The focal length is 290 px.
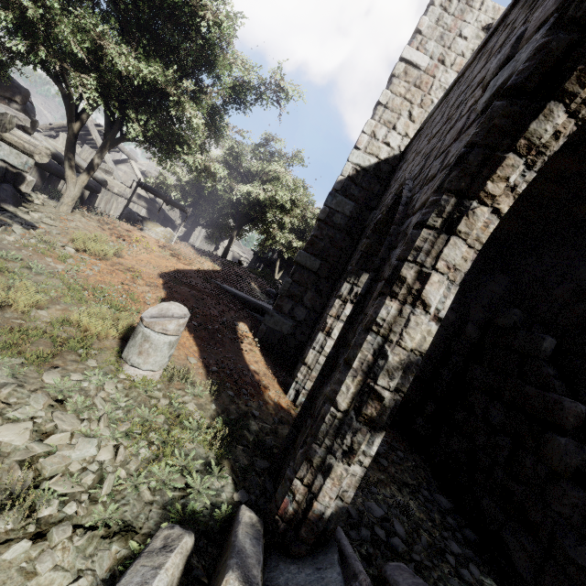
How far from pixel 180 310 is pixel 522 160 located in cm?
386

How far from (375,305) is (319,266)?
4741 mm

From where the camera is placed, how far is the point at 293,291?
730cm

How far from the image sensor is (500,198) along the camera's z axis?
2.27 meters

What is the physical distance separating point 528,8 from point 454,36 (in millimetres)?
6123

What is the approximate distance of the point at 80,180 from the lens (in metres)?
7.99

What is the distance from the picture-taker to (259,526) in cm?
245

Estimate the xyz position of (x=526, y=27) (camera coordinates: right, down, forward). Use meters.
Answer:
(1.99, -2.25, 2.49)

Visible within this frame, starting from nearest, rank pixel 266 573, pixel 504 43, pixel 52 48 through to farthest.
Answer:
pixel 266 573
pixel 504 43
pixel 52 48

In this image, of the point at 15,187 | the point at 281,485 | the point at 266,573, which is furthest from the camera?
the point at 15,187

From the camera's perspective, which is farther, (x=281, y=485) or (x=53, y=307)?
(x=53, y=307)

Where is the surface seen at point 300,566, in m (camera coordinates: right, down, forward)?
(0.06, 2.05, 2.20)

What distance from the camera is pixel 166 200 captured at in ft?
38.5

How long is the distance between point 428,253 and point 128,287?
5763mm

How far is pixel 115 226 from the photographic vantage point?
8875 mm

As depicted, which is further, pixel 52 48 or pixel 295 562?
pixel 52 48

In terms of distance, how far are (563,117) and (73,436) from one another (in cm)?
446

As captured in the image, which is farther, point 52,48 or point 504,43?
point 52,48

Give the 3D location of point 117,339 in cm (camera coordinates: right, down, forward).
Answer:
(-252, 67, 421)

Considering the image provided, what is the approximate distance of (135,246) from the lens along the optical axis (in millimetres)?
8523

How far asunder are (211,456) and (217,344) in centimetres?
278

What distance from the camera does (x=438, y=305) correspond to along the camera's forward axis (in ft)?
7.98

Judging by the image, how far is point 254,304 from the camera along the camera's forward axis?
9.41 metres
